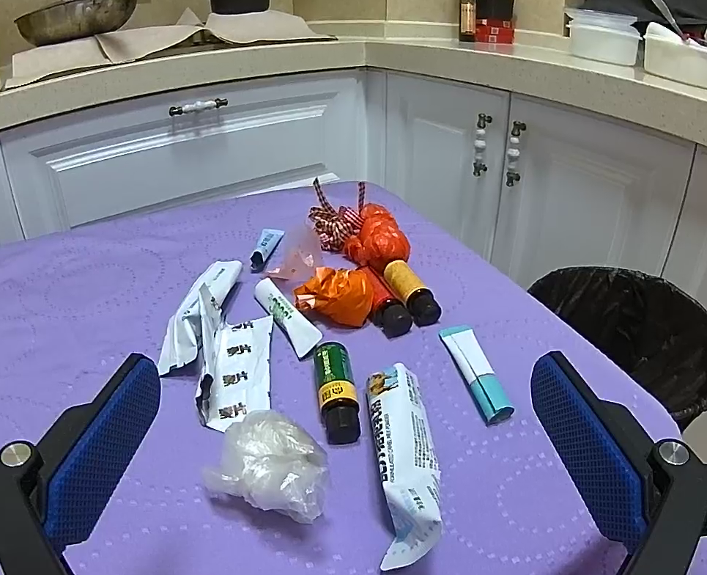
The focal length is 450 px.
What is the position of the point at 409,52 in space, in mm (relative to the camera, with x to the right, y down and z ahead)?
(116, -475, 830)

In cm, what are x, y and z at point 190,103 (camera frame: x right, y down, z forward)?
(-31.6, -34.6, 77.8)

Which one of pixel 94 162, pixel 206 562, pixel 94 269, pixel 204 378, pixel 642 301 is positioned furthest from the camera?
pixel 94 162

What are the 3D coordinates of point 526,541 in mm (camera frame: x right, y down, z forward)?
(90, 137, 200)

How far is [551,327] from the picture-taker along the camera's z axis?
34.5 cm

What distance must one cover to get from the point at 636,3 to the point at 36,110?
1.441 metres

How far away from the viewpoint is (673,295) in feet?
1.641

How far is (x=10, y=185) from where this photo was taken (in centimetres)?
63.8

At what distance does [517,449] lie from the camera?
25.1 cm

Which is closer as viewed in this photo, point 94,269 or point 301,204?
point 94,269

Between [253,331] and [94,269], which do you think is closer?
[253,331]

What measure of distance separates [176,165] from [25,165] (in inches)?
12.20

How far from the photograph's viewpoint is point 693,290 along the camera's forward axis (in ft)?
1.800

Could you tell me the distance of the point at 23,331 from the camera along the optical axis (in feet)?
1.079

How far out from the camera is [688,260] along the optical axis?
544 mm

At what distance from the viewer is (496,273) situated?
418 mm

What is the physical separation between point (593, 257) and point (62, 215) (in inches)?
38.04

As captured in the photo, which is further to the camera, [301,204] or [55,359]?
[301,204]

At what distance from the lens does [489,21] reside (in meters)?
1.087

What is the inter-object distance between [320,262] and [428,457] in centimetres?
22.2

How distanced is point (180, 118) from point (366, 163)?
1.622 ft

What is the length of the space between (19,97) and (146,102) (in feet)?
0.815

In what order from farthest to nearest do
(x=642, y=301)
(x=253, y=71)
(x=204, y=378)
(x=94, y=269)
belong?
(x=253, y=71)
(x=642, y=301)
(x=94, y=269)
(x=204, y=378)
